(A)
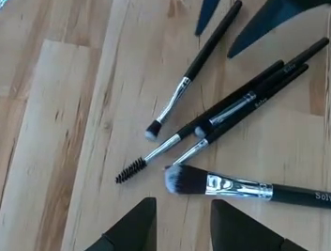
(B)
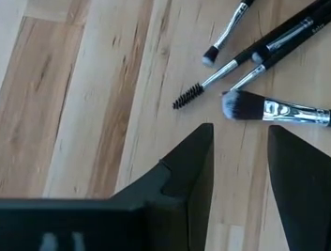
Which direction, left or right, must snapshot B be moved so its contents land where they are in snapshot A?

Left

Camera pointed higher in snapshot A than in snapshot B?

Yes

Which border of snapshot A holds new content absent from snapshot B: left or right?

Right

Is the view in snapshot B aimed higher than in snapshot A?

No

